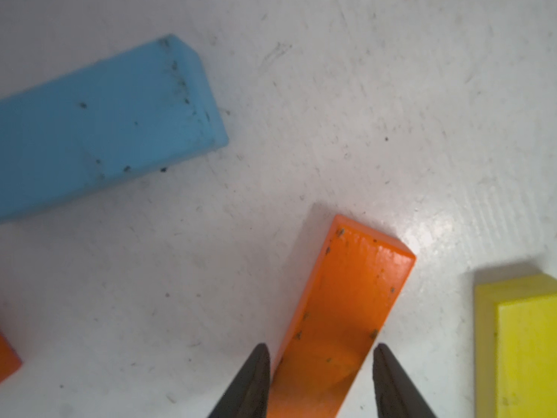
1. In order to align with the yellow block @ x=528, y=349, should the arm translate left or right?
right
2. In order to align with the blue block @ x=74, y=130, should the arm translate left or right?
left
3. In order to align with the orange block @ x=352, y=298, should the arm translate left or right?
right
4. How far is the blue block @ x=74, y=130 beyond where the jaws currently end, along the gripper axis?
13 mm
